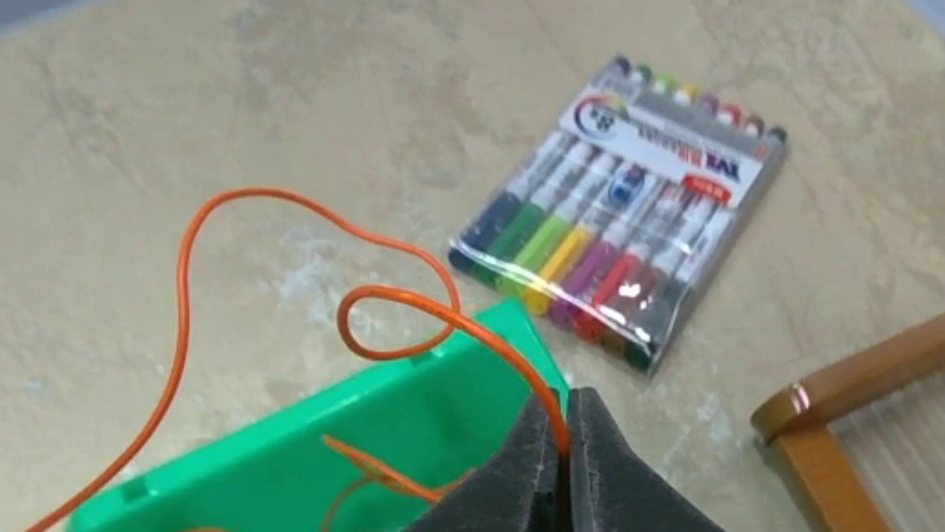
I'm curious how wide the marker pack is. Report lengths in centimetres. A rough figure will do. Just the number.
10
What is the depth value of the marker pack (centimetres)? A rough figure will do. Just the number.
34
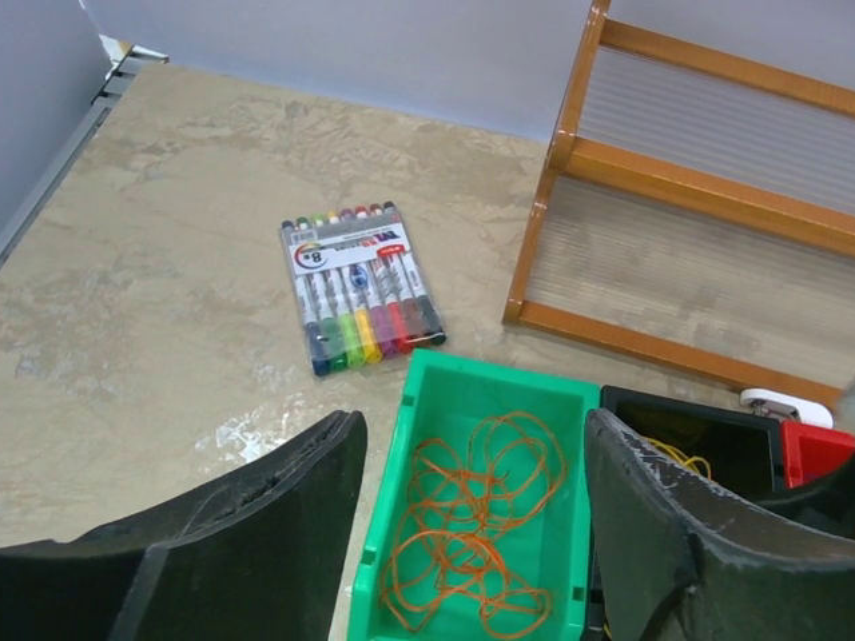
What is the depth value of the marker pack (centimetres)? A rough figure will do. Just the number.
44
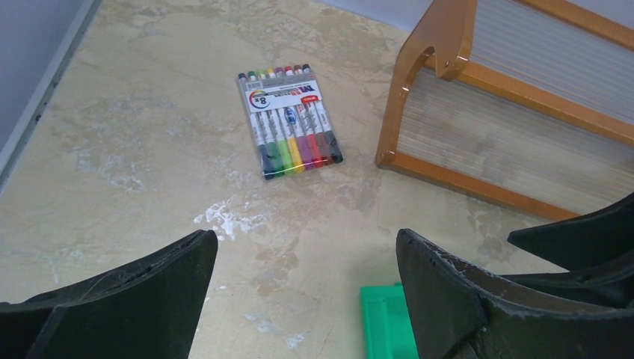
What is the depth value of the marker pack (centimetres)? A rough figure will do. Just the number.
40
